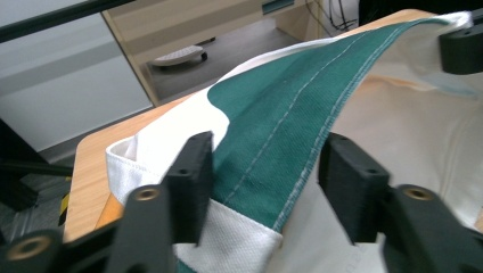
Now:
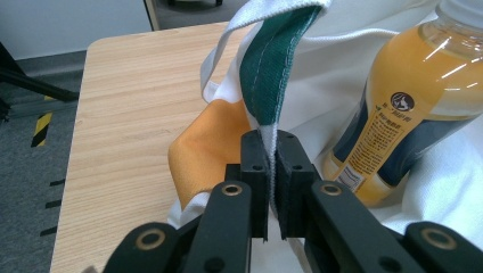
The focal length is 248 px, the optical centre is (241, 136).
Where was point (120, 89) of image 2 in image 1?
[100, 176]
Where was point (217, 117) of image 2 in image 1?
hidden
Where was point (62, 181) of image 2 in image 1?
hidden
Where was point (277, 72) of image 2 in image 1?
moved
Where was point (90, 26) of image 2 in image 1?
[96, 108]
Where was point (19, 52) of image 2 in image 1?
[42, 144]
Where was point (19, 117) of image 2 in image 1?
[47, 201]
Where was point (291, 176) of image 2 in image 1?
on the gripper
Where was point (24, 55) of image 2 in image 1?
[46, 145]
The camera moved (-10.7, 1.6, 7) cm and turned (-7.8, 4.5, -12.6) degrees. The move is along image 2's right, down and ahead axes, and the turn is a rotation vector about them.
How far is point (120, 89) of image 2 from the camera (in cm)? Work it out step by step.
Same point in image 1: (100, 176)
Lens distortion: small
Without the rotation = (100, 176) rotated by (7.8, -4.5, 12.6) degrees = (72, 108)
Parallax in x = 72 - 120 = -48 px
Pixels from centre = 72 - 241 = -169 px
Depth = (focal length * move right - pixels from centre * move ahead) / parallax = (248 * (-10.7) - (-169) * 7) / (-48) = (-2653.6 - (-1183)) / (-48) = -1470.6 / (-48) = 30.6 cm
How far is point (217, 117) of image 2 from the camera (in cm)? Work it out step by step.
Same point in image 1: hidden, so can't triangulate
Estimated depth ~ 17.1 cm
